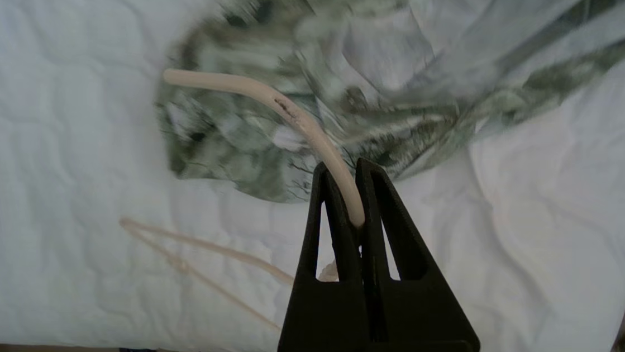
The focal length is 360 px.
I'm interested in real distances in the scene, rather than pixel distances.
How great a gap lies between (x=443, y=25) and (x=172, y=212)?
0.368m

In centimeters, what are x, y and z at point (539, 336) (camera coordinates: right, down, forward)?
(28.9, 20.4, 43.9)

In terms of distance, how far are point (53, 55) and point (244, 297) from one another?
367 mm

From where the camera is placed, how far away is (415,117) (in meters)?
0.349

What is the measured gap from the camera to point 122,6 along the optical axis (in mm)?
387

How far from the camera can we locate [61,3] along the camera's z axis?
394mm

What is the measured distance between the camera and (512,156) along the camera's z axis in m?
0.377

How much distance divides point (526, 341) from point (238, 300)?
0.380 m

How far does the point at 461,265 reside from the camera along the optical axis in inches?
16.86

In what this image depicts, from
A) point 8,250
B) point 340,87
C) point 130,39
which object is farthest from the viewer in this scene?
point 8,250

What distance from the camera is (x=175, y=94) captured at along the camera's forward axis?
0.376 m

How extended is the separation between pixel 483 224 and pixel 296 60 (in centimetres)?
27.9

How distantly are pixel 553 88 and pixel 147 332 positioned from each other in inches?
23.11

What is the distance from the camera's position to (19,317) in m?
0.528

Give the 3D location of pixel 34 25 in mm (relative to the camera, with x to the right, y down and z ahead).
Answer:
(-307, -166, 405)

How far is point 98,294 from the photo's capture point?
0.505 meters

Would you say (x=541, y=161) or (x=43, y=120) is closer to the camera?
(x=541, y=161)

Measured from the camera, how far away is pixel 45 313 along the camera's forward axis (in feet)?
1.715

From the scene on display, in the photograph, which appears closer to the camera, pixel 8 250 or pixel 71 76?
pixel 71 76

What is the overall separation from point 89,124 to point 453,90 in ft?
1.347

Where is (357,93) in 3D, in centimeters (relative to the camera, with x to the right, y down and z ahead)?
(4.3, -7.7, 33.7)

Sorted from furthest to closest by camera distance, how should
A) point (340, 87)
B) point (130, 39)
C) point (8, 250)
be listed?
point (8, 250) > point (130, 39) > point (340, 87)
